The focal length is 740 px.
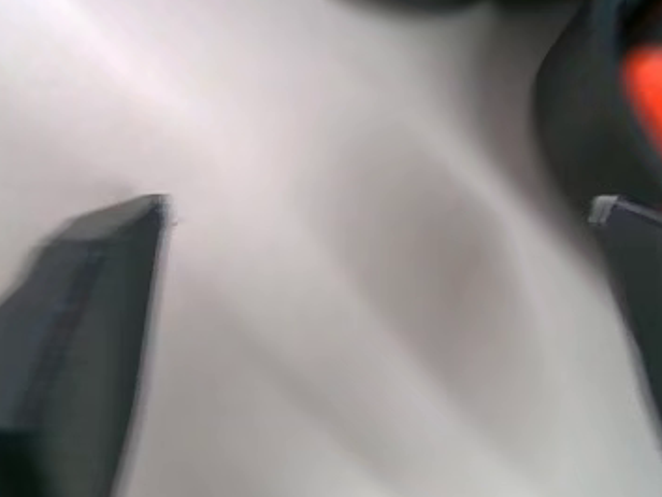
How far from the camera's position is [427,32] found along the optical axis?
131mm

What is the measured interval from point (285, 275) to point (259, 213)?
0.034ft

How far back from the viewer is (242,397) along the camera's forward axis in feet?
0.344

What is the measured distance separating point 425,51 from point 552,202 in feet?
0.115

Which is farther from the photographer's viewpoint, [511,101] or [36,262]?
[511,101]

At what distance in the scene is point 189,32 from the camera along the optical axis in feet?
0.388

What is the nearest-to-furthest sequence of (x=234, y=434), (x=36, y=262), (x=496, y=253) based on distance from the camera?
1. (x=36, y=262)
2. (x=234, y=434)
3. (x=496, y=253)

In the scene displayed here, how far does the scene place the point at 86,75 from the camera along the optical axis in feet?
0.366

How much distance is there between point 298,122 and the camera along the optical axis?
11.9cm

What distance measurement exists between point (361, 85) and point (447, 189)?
2.3 cm

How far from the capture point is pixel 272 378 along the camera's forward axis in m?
0.107

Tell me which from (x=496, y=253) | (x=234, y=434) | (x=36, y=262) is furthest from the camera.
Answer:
(x=496, y=253)

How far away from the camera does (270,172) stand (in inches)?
4.56

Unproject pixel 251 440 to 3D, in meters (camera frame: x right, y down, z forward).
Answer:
(-0.011, 0.026, 0.104)

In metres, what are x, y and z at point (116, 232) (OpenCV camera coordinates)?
(-0.024, -0.002, 0.084)

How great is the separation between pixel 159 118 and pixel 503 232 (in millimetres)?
60

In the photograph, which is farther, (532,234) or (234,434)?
(532,234)

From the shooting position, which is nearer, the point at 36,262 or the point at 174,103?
the point at 36,262

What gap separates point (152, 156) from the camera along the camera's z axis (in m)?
0.111

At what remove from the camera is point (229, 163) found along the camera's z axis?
11.4cm

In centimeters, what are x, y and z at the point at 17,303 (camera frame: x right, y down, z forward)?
(-3.1, 0.5, 7.2)

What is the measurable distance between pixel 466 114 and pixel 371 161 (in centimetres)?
2.1

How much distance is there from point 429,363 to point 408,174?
3.1cm
